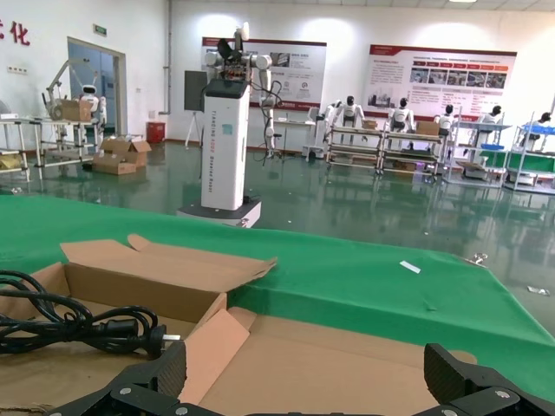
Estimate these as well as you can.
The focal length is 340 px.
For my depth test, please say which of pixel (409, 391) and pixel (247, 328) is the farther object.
Pixel (247, 328)
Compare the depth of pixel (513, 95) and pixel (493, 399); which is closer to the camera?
Pixel (493, 399)
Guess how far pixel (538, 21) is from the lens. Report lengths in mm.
5399mm
